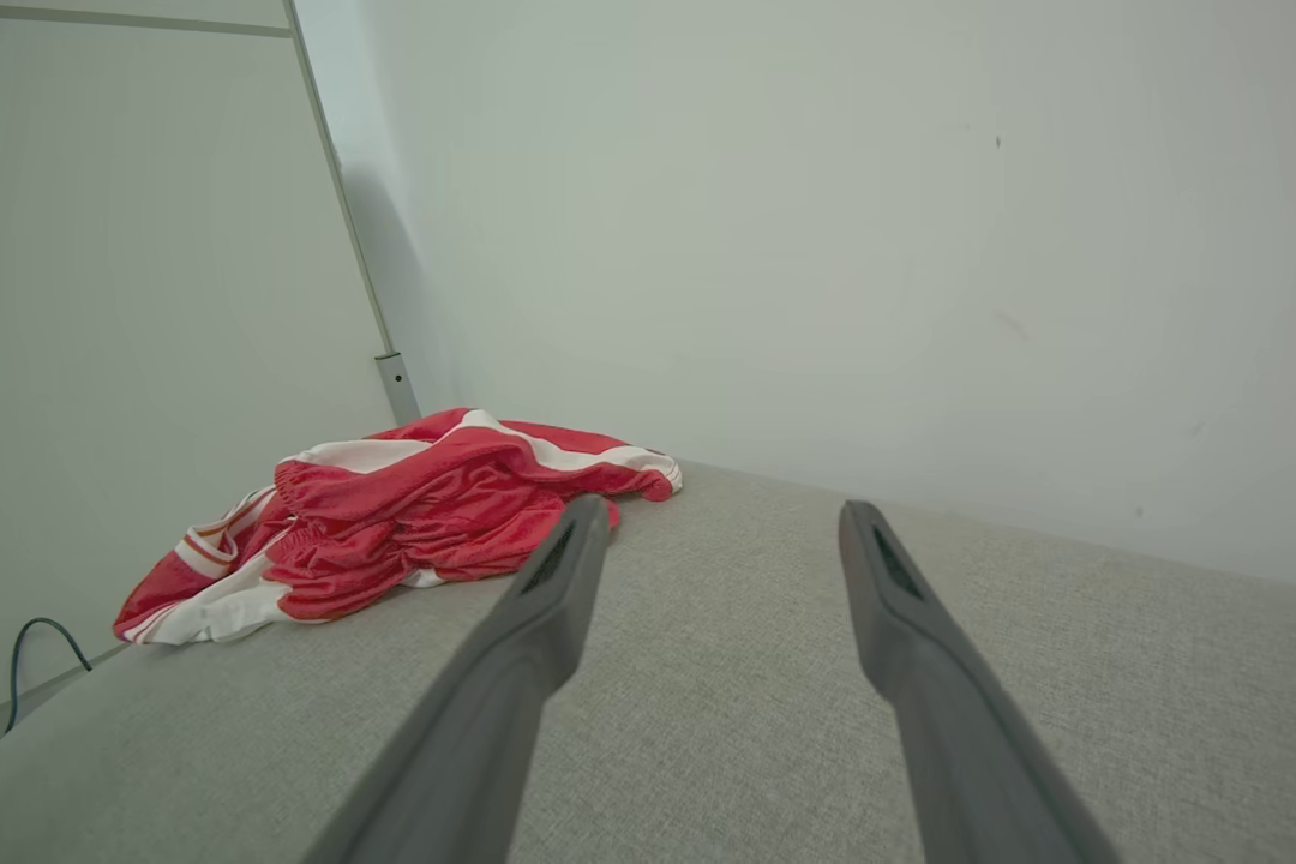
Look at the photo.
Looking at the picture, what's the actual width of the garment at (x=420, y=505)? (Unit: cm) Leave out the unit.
9.5
